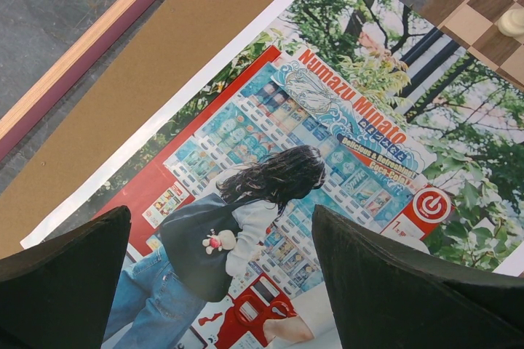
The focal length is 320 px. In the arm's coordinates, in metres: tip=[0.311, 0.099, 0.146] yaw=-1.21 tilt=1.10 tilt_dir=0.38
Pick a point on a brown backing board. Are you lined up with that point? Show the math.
Brown backing board: at (192, 27)
Going straight down, the gripper lands at: (225, 226)
Gap right in the picture ≈ -0.031 m
Gap up in the picture ≈ 0.186 m
Picture right, in the arm's axes = (cos(yaw), sin(yaw)) = (cos(-1.21), sin(-1.21)) = (0.353, -0.936)
Picture up, in the arm's axes = (-sin(yaw), cos(yaw)) = (0.936, 0.353)
Move = gap right × picture right + gap up × picture up = -0.031 × (0.353, -0.936) + 0.186 × (0.936, 0.353) = (0.163, 0.095) m
New position = tip + move = (0.311, 0.099) + (0.163, 0.095) = (0.474, 0.194) m
Distance to move = √(0.163² + 0.095²) = 0.189 m
Lined up (within 0.02 m)? 0.189 ≥ 0.02, so no
